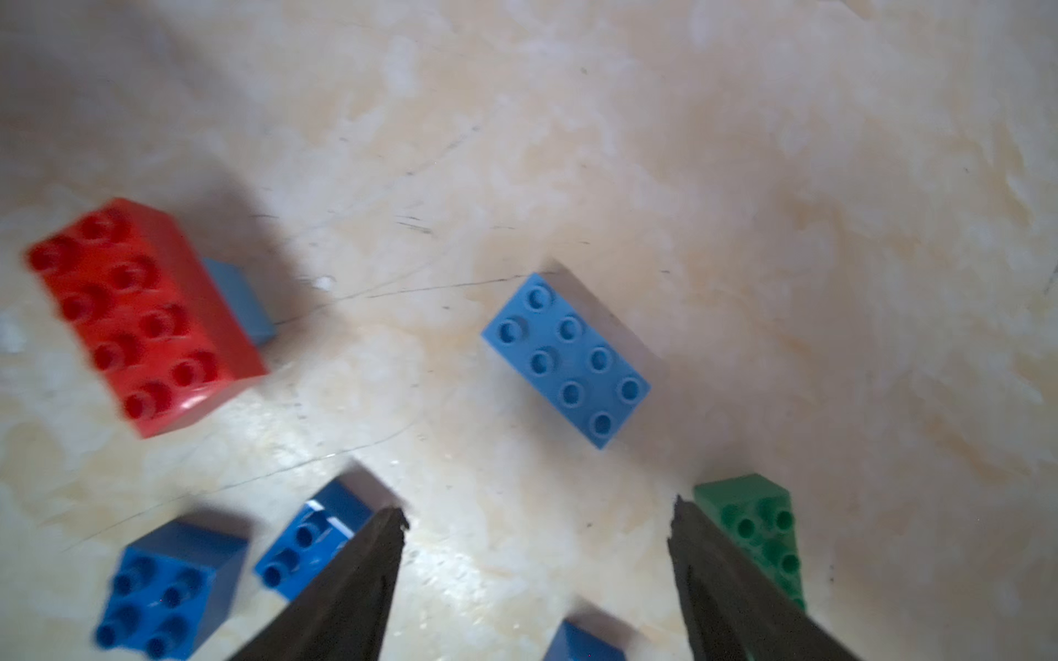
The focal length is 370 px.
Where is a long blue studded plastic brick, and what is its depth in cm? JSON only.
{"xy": [538, 331], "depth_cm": 14.3}
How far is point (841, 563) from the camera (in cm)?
17.0
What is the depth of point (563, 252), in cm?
16.5
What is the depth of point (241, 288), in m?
0.148
